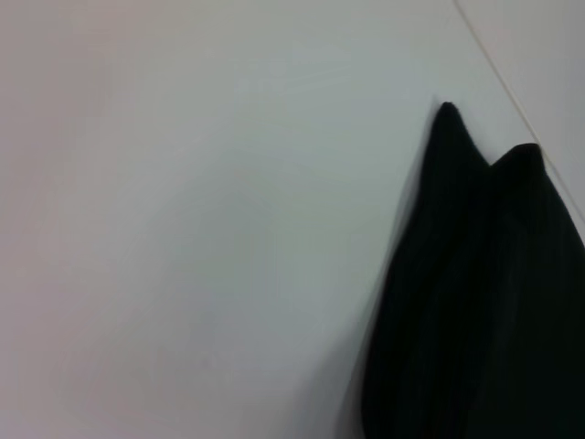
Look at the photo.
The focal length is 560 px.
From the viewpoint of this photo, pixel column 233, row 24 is 7.5 in away.
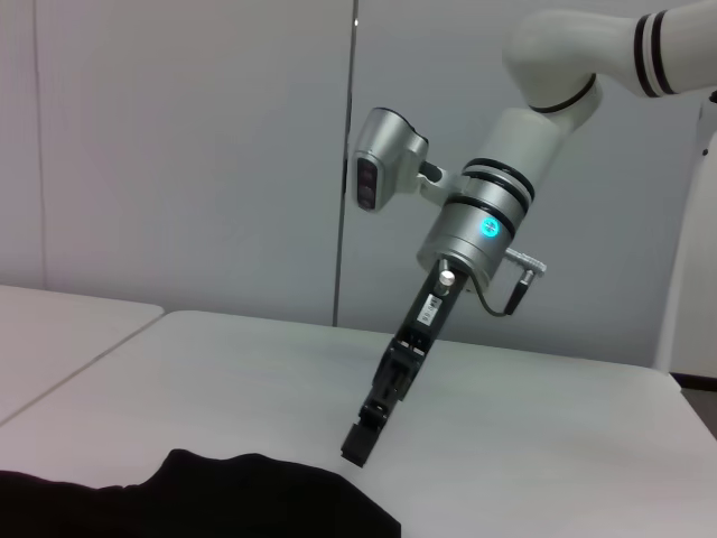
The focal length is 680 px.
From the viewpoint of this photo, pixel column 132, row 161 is 31.9 in away.
